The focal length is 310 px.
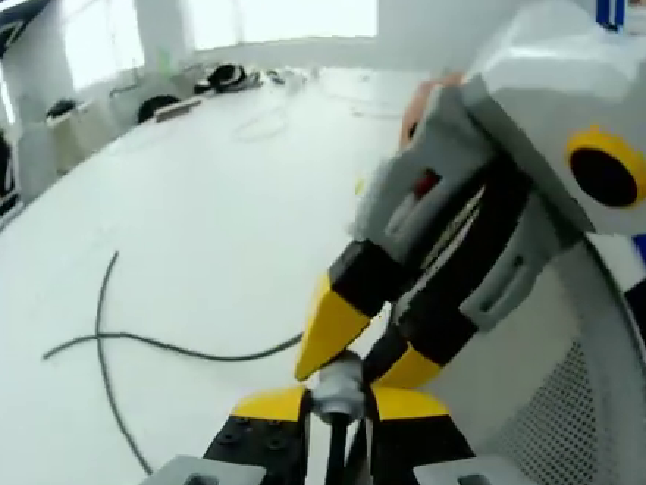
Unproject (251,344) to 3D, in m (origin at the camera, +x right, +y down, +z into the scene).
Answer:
(-0.087, 0.122, 0.355)

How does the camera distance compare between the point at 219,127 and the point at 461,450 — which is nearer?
the point at 461,450

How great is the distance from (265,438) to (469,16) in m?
2.30

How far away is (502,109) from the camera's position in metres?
0.07

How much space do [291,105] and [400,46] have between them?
48.88 inches

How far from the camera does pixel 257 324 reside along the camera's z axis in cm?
37.8

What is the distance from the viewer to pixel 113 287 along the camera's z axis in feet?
1.41

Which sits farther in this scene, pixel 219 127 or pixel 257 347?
pixel 219 127

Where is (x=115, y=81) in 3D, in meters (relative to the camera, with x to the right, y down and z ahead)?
(-2.226, -1.707, 2.443)

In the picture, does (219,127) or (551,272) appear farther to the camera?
(219,127)

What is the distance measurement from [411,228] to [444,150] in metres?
0.03

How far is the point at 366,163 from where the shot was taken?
2.250 feet

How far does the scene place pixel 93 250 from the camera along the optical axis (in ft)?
1.65

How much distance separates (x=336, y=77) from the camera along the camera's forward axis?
1460 mm

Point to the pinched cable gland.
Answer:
[336, 391]

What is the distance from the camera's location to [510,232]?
0.11m

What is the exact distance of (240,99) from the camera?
1222 mm

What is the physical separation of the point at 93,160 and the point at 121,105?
54.4 cm
